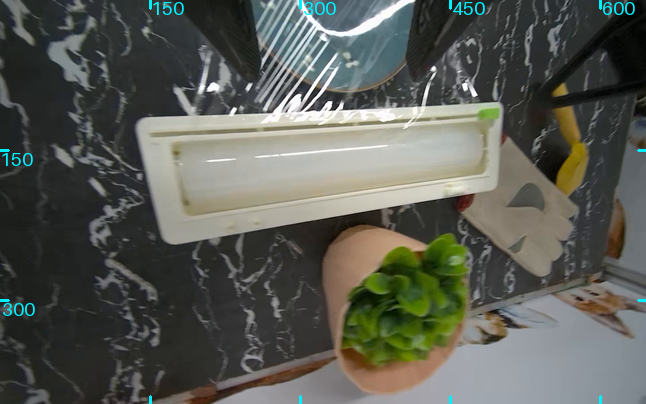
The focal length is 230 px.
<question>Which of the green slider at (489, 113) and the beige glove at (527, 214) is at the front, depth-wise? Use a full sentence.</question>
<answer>The nearer to the camera, of the green slider at (489, 113) and the beige glove at (527, 214), is the green slider.</answer>
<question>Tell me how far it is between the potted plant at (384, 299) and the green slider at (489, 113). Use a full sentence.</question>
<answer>As the crow flies, the potted plant at (384, 299) to the green slider at (489, 113) is 0.241 m.</answer>
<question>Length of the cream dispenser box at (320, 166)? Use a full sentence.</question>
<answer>The longest measurement of the cream dispenser box at (320, 166) is around 0.365 m.</answer>
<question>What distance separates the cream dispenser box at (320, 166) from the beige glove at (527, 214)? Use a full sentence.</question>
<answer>The estimated distance from the beige glove at (527, 214) to the cream dispenser box at (320, 166) is 0.388 m.</answer>
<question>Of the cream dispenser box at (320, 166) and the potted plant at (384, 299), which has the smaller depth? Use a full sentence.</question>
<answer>Of the potted plant at (384, 299) and the cream dispenser box at (320, 166), the one nearer the lens is the potted plant.</answer>
